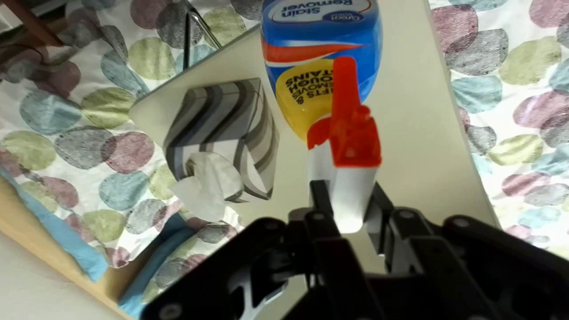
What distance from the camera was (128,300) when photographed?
49.08 inches

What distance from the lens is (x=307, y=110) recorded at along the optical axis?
0.670ft

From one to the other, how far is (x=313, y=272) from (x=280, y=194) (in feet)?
1.669

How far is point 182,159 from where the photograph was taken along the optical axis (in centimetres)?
37.5

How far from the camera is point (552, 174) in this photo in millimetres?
1048

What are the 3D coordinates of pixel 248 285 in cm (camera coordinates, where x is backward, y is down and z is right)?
(-10.3, 3.9, -1.2)

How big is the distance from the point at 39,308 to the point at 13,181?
438mm

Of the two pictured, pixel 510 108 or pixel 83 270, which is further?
pixel 83 270

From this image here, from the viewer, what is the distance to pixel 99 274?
114.8 cm

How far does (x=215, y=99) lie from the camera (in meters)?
0.426

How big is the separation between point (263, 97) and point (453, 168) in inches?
12.60

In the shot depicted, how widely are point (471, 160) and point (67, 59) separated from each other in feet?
3.368

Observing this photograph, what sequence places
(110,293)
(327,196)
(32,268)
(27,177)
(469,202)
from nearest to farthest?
(327,196) < (469,202) < (27,177) < (32,268) < (110,293)

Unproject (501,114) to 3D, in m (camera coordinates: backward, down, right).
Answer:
(-0.935, -0.137, 0.616)

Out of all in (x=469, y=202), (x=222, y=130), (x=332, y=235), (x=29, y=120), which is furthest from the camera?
(x=29, y=120)

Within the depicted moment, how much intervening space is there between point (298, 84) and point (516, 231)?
4.561 ft

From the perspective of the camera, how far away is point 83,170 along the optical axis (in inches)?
37.23

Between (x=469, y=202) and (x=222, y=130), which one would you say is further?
(x=469, y=202)

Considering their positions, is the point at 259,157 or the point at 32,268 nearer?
the point at 259,157

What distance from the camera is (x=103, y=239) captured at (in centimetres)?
102.8

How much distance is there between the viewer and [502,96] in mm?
896

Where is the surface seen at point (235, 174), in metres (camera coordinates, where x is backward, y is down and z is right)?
(-0.390, 0.014, -0.061)

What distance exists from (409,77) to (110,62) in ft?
2.783
